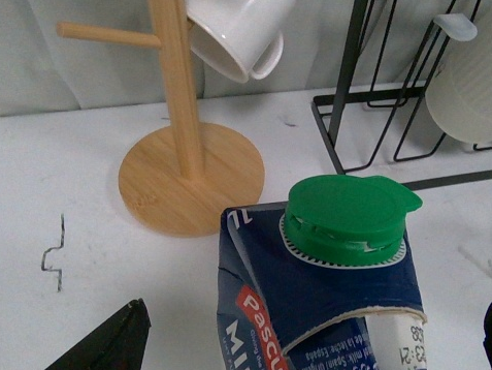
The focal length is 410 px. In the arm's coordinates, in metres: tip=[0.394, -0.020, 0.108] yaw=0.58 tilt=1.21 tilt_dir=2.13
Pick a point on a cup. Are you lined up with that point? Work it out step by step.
Cup: at (240, 3)
Where the gripper would land if it went straight down: (307, 304)
Offset right in the image ≈ -0.028 m
Offset up in the image ≈ 0.213 m
Image right, in the arm's axes = (cos(yaw), sin(yaw)) = (cos(0.58), sin(0.58)) = (0.836, 0.548)
Image up, in the arm's axes = (-sin(yaw), cos(yaw)) = (-0.548, 0.836)
Move = offset right × image right + offset up × image up = -0.028 × (0.836, 0.548) + 0.213 × (-0.548, 0.836) = (-0.140, 0.163) m
New position = tip + move = (0.394, -0.020) + (-0.140, 0.163) = (0.254, 0.143) m
Distance to move = √((-0.140)² + 0.163²) = 0.215 m
Lined up (within 0.02 m)? 0.215 ≥ 0.02, so no
